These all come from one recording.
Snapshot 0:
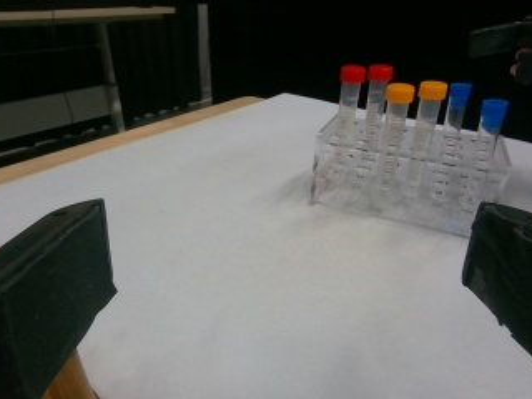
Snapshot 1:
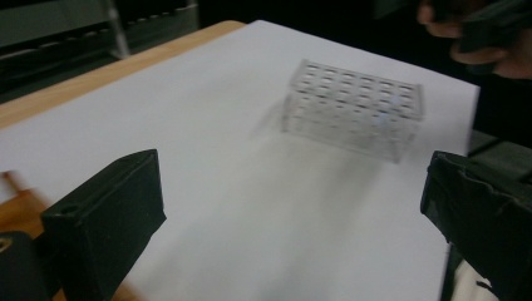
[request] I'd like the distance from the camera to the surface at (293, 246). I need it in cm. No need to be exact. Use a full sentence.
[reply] The camera sees the surface at (293, 246) at a depth of 25 cm.
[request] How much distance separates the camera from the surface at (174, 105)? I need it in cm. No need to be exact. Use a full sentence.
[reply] Along the camera's viewing axis, the surface at (174, 105) is 40 cm out.
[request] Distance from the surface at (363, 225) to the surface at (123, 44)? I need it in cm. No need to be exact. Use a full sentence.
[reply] Taking depth into account, the surface at (123, 44) and the surface at (363, 225) are 186 cm apart.
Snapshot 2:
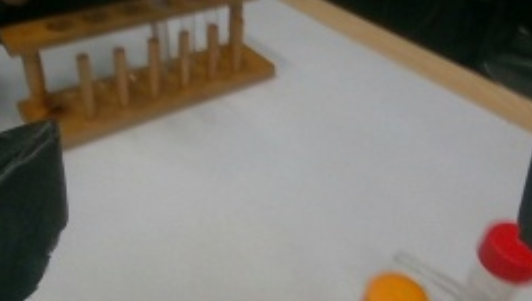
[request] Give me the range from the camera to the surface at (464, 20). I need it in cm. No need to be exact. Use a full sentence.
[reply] The distance from the camera to the surface at (464, 20) comes out to 162 cm.
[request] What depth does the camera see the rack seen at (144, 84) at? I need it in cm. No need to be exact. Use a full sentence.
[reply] From where the picture was taken, the rack seen at (144, 84) is about 43 cm away.
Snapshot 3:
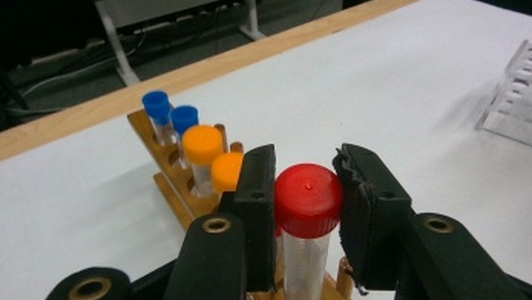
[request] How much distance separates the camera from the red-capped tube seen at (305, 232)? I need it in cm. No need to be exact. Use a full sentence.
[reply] The image puts the red-capped tube seen at (305, 232) at a depth of 9 cm.
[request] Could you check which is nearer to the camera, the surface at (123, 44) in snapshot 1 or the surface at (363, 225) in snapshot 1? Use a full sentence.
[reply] Between the surface at (123, 44) in snapshot 1 and the surface at (363, 225) in snapshot 1, the one closer to the camera is the surface at (363, 225) in snapshot 1.
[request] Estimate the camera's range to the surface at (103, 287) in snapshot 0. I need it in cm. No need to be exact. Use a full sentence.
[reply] Looking through the camera, the surface at (103, 287) in snapshot 0 is about 8 cm away.
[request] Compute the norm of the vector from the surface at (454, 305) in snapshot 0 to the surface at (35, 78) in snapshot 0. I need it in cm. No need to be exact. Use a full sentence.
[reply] The Euclidean distance from the surface at (454, 305) in snapshot 0 to the surface at (35, 78) in snapshot 0 measures 210 cm.
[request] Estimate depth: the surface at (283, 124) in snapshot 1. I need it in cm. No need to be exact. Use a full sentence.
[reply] In camera coordinates, the surface at (283, 124) in snapshot 1 has a depth of 37 cm.
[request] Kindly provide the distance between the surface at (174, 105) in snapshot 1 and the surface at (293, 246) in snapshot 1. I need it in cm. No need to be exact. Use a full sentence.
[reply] distance from the surface at (174, 105) in snapshot 1 to the surface at (293, 246) in snapshot 1 is roughly 27 cm
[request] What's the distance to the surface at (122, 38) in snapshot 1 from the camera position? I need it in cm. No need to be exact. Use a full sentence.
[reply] The camera is separated from the surface at (122, 38) in snapshot 1 by 165 cm.
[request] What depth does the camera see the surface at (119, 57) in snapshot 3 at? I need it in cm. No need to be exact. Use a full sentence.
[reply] The surface at (119, 57) in snapshot 3 is at a depth of 164 cm.
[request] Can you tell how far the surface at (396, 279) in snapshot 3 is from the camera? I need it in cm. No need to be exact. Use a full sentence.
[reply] The distance between the lens and the surface at (396, 279) in snapshot 3 is 8 cm.
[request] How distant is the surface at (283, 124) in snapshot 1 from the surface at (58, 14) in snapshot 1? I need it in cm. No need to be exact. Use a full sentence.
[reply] The Euclidean distance from the surface at (58, 14) in snapshot 1 to the surface at (283, 124) in snapshot 1 measures 165 cm.
